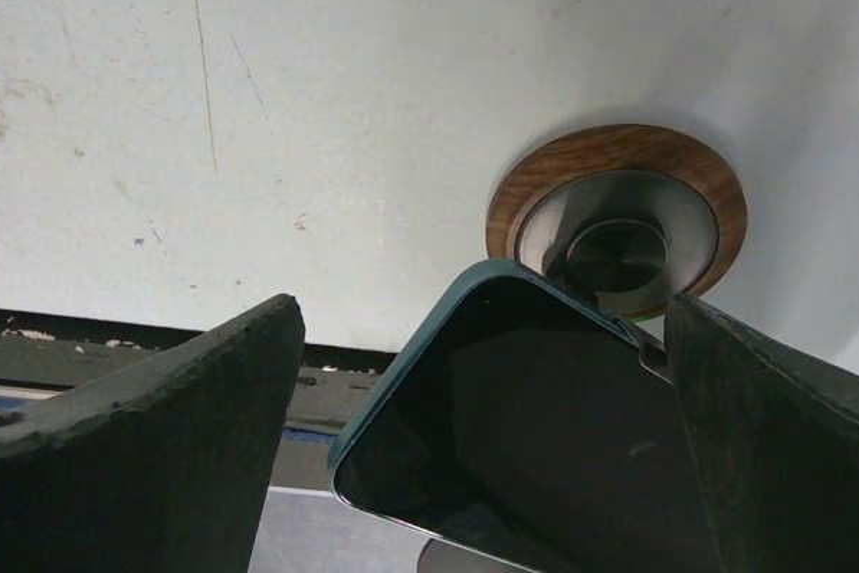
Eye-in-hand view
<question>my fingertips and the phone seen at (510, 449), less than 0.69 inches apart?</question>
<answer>Nope</answer>
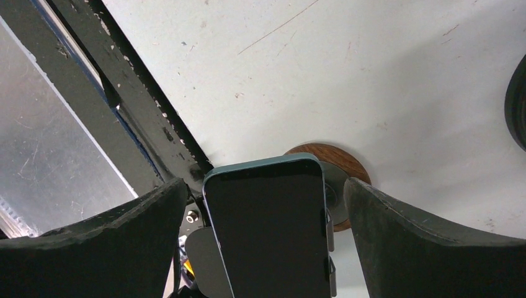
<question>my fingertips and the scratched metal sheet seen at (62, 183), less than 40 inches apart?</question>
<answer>Yep</answer>
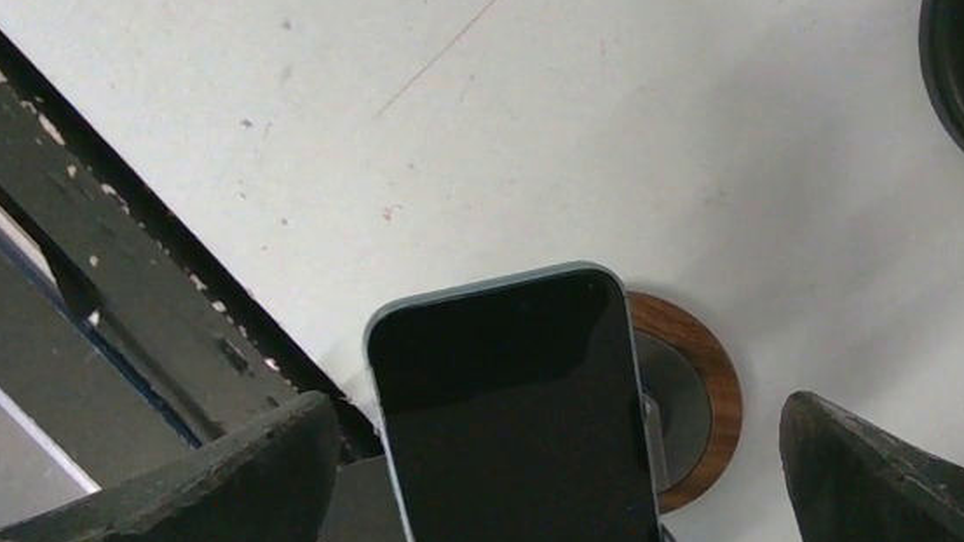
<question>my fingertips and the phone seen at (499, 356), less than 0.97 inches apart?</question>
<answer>Nope</answer>
